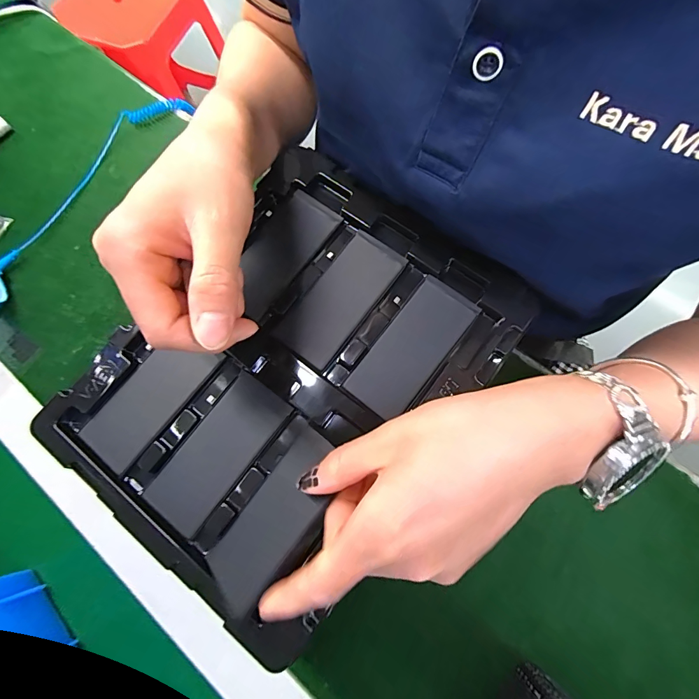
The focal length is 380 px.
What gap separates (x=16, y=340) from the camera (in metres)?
0.34

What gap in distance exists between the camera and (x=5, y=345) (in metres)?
0.34

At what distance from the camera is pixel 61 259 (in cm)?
37.1

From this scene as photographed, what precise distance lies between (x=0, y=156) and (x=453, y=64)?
491 millimetres

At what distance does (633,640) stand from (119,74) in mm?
701

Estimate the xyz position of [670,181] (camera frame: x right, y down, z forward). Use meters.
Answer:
(0.130, -0.068, 0.153)

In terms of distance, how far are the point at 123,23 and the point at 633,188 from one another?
1.20 m

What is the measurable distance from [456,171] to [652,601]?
1.054 feet

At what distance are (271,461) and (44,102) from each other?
0.48 meters

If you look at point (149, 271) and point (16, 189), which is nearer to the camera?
point (149, 271)

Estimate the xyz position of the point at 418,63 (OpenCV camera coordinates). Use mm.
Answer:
(31, -127, 167)

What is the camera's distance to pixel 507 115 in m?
0.16

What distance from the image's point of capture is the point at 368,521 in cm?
15.8

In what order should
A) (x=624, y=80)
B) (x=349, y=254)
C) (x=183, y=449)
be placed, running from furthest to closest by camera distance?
(x=349, y=254)
(x=183, y=449)
(x=624, y=80)

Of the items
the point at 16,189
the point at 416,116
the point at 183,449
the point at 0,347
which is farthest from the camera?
the point at 16,189

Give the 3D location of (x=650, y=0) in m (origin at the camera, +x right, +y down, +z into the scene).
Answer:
(0.101, -0.117, 0.126)

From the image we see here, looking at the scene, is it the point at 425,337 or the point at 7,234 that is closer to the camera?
the point at 425,337

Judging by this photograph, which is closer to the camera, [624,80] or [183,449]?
[624,80]

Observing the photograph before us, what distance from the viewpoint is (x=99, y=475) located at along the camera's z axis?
0.780ft

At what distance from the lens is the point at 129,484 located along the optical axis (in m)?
0.24

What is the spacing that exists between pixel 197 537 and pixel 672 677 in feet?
1.05

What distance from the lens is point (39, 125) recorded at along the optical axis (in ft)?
1.34

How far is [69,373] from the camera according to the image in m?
0.33
